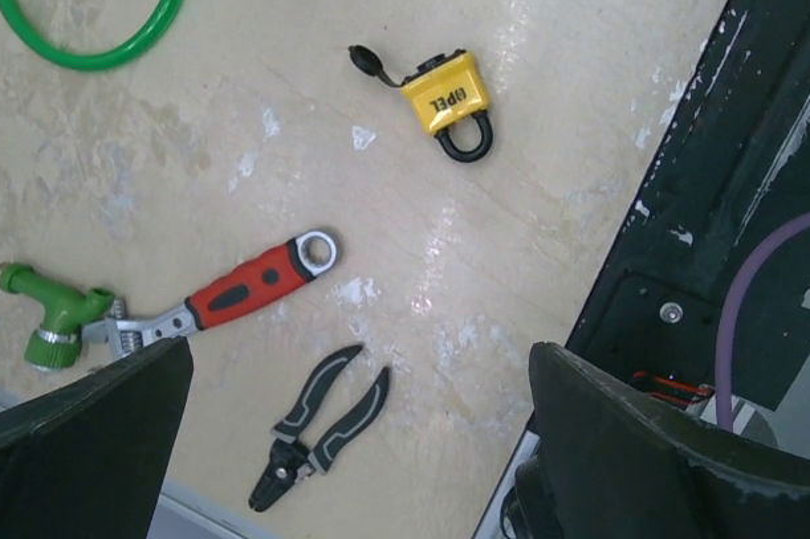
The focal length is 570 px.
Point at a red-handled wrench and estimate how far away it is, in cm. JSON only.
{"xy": [287, 266], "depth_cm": 40.9}
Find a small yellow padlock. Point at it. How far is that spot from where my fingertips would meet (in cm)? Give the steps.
Where the fingertips would meet: pixel (357, 351), depth ≈ 14.8 cm
Small yellow padlock: pixel (443, 88), depth ≈ 34.5 cm
Forward = object depth - fingertip depth = 34.5 - 14.8 = 19.7 cm
Right of the fingertips ≈ 4.2 cm
Down from the fingertips ≈ -12.7 cm
Total distance = √(forward² + right² + down²) = √(19.7² + 4.2² + (-12.7)²) = 23.8 cm
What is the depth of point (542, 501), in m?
0.267
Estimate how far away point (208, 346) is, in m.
0.458
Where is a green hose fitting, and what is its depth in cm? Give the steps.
Position in the image: (72, 309)
Edges: (29, 364), (54, 283)
Apparent size = √((54 - 29)² + (364 - 283)²) = 85 px
Real size ≈ 6.8 cm
Distance = focal length · real size / apparent size = 570 · 6.8 / 85 = 45.6 cm
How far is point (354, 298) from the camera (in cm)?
41.7
